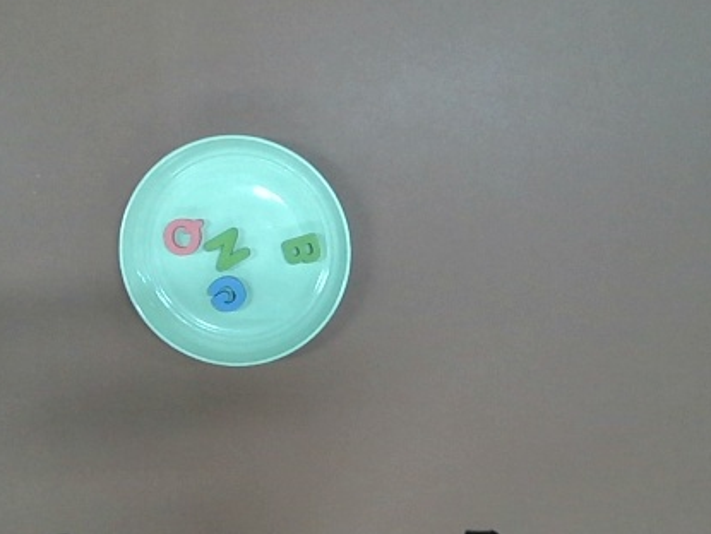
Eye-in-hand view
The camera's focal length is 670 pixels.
- Quick check: how far is the mint plate seen at [161, 317] from the point at [382, 237]? Tell me briefly.
- 20.7cm or so.
- Quick check: how far is the point at [567, 218] from the point at [501, 274]? Tell me briefly.
- 7.5cm or so.
- Quick check: how far is the point at [511, 296] from the point at [307, 144]? Tell me briefly.
- 22.5cm or so.
- Quick check: how far is the point at [374, 60] from the point at [45, 439]? Tell me briefly.
- 45.8cm or so.
- Give me the depth of the mint plate seen at [161, 317]. Tell me briefly.
- Roughly 57.2cm.
- Tell me the distance from the viewpoint to the point at [501, 274]. Tell me briefly.
- 59.9cm, roughly.
